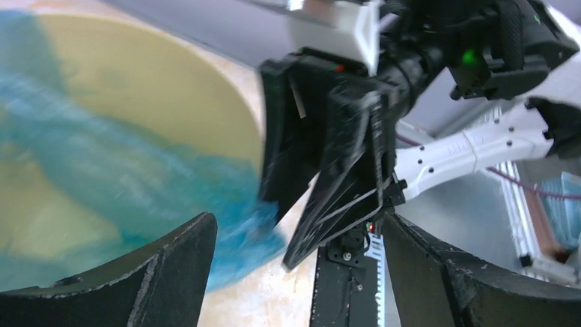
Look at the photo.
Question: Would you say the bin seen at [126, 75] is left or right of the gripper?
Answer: That's left.

